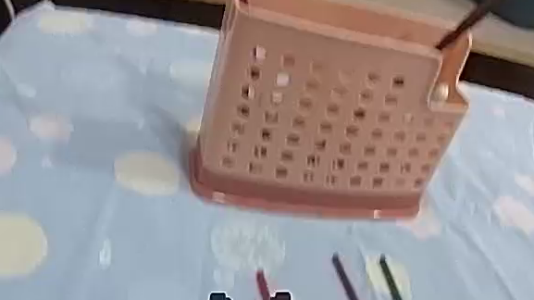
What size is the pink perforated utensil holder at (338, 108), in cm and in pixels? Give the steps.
Real size ≈ 15.7 cm
Edges: (310, 214), (359, 4)
Apparent size = √((359 - 310)² + (214 - 4)²) = 216 px
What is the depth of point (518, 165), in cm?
54.9
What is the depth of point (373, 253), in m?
0.40
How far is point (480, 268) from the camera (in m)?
0.41
